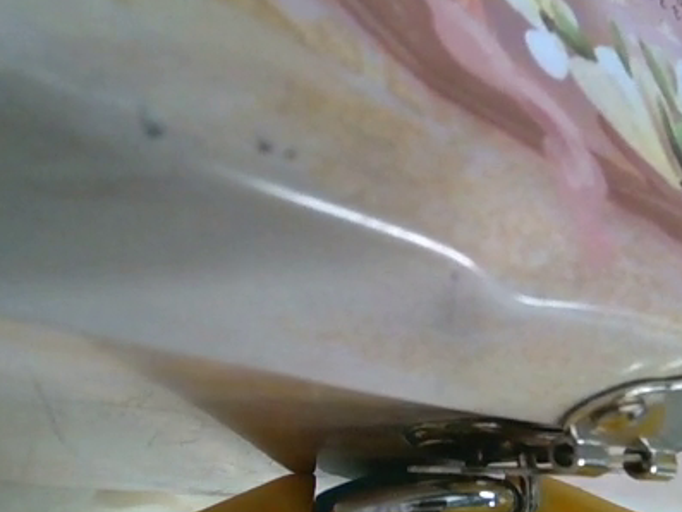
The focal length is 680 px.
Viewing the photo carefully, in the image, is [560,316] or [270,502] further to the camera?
[270,502]

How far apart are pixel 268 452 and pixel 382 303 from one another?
4.8 cm

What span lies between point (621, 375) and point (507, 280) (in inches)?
0.78

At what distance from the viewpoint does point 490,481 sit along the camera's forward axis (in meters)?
0.070

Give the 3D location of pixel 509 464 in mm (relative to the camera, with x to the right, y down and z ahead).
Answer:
(18, 22, 71)

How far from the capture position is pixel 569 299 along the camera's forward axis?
0.170ft

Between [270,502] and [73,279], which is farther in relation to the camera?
[270,502]

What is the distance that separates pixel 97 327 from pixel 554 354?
37mm

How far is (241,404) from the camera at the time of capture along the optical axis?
7.1 cm

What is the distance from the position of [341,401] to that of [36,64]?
4.3 centimetres

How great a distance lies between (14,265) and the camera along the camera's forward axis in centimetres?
4.8

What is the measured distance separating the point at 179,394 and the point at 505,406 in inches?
1.27

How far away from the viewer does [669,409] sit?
0.213ft

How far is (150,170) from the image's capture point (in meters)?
0.039

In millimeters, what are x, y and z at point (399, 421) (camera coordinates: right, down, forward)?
(6, 18, 72)

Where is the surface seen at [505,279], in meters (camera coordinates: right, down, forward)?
(0.012, 0.002, 0.049)

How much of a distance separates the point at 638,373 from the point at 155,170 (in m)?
0.046

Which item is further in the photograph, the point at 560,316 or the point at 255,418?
the point at 255,418

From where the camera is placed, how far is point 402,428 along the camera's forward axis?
0.243 feet

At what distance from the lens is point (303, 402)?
6.8 centimetres

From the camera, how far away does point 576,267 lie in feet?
0.173
